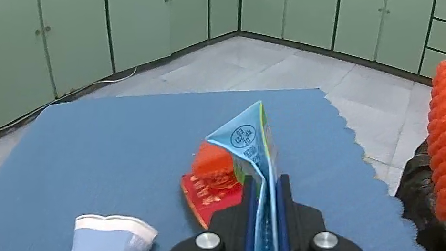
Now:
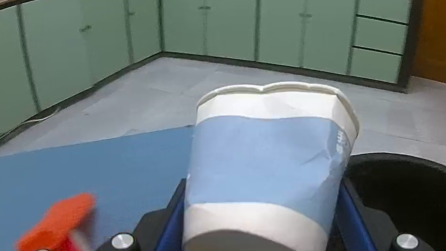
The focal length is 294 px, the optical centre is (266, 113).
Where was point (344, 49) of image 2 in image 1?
[418, 49]
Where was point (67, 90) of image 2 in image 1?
[145, 56]
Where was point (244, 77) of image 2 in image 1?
[320, 64]
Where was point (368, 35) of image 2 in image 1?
[441, 37]
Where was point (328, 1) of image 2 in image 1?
[407, 0]
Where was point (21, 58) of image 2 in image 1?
[103, 20]
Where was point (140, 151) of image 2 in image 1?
[281, 103]
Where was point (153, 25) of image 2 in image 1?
[232, 4]
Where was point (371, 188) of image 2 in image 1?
out of view
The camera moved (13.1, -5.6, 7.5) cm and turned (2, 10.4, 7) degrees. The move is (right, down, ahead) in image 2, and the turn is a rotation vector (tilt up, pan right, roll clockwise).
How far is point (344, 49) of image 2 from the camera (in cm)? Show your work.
Match in image 1: (418, 49)
Lens distortion: too large to triangulate
Depth by eye ≈ 207.1 cm
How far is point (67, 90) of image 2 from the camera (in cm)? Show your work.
Match in image 1: (145, 56)
Lens distortion: too large to triangulate
Depth by eye ≈ 163.3 cm
